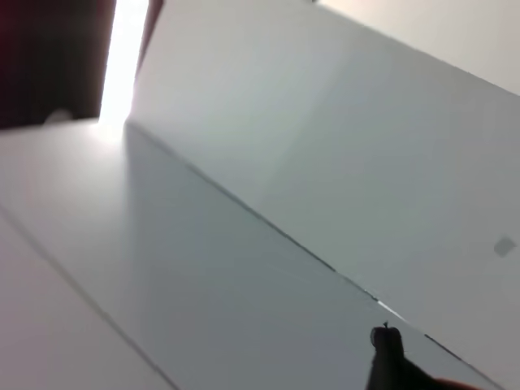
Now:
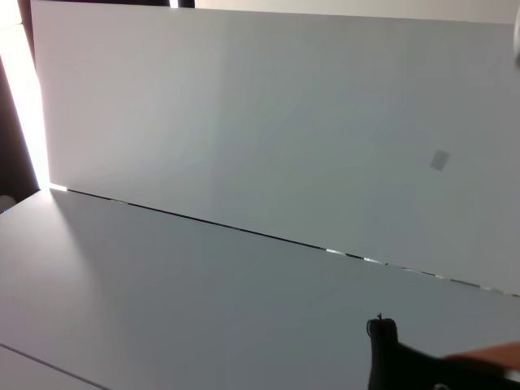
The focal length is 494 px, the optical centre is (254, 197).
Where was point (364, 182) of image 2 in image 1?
[419, 237]
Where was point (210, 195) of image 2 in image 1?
[266, 189]
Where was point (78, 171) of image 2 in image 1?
[156, 118]
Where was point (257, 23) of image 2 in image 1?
[384, 50]
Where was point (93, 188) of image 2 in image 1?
[162, 139]
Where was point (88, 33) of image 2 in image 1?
out of view
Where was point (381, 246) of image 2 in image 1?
[409, 304]
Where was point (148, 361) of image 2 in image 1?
[160, 312]
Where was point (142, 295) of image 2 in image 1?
[174, 251]
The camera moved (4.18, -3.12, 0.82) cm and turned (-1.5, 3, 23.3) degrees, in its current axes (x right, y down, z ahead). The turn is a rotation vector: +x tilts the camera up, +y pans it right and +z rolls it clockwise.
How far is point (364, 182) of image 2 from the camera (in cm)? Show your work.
Same point in image 1: (419, 237)
Lens distortion: small
Corrected for the turn = (419, 237) rotated by (1.5, -3, -23.3) degrees = (391, 162)
Parallax in x = 391 − 364 = 27 px
Pixels from centre = 391 − 254 = 137 px
Depth = (focal length × move right − pixels from centre × move ahead) / parallax = (494 × 4.18 − 137 × 0.82) / 27 = (2064.92 − 112.34) / 27 = 1952.58 / 27 = 72.3 cm
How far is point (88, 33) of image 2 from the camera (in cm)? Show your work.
Same point in image 1: out of view, so can't triangulate
Estimated depth ≈ 80.3 cm
